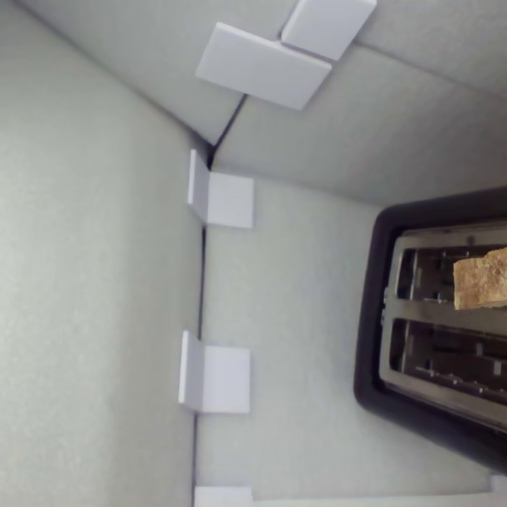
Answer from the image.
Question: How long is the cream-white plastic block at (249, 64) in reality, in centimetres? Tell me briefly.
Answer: It comes to about 13.0 centimeters.

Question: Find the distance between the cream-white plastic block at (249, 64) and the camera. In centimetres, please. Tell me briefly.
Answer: 56.2 centimeters.

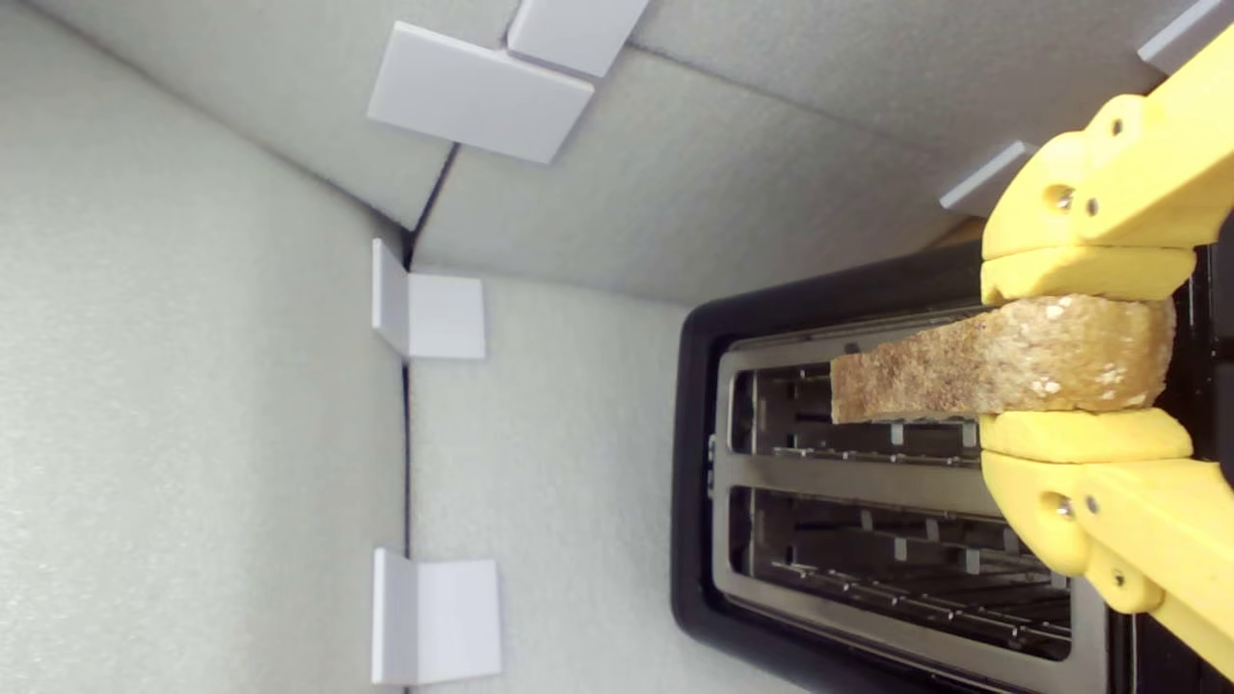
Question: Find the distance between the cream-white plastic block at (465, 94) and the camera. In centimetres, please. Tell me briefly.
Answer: 46.7 centimeters.

